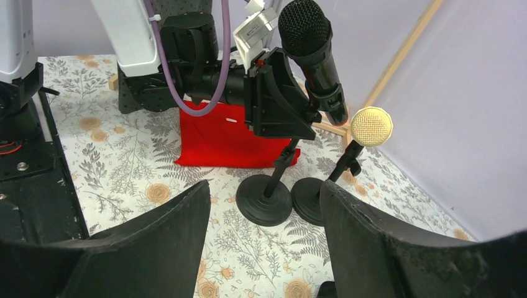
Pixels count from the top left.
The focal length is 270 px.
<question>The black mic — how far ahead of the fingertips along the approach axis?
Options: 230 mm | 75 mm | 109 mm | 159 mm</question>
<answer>159 mm</answer>
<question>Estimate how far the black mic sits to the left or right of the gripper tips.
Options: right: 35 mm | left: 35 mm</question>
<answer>right: 35 mm</answer>
